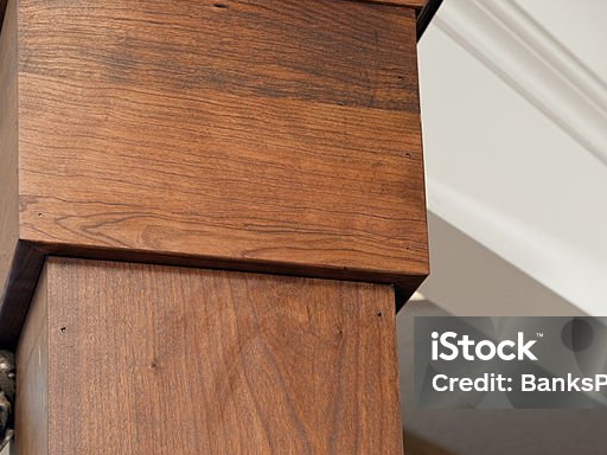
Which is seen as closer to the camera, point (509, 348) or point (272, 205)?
point (272, 205)

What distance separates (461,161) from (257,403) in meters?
0.80

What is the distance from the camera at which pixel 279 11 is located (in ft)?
3.12

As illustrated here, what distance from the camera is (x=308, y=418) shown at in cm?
85

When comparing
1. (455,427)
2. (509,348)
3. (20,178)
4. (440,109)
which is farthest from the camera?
(455,427)

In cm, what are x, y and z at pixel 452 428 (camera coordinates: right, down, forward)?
(35, 48, 316)

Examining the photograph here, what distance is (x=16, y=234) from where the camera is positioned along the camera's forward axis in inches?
32.6

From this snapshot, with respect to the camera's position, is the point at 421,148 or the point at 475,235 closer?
the point at 421,148

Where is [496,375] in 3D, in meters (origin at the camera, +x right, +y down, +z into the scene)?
(0.36, 0.28, 2.50)

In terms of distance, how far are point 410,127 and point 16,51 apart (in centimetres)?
28

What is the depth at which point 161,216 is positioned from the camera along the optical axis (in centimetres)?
85

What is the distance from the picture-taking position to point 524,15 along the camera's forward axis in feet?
5.49

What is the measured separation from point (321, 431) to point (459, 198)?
761 millimetres

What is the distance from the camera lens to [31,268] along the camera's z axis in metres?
0.84

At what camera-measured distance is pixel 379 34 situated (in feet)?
3.17

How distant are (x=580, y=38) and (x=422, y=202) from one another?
37.2 inches

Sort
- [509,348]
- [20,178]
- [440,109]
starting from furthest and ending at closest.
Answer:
[509,348], [440,109], [20,178]

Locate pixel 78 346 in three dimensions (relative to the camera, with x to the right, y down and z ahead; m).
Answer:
(-0.14, 0.07, 0.81)

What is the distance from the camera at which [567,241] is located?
5.83 ft

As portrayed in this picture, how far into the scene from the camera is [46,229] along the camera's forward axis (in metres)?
0.82

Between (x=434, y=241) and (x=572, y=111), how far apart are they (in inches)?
13.9

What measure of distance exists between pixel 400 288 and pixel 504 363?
53.8 inches

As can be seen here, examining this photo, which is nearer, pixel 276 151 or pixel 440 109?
pixel 276 151
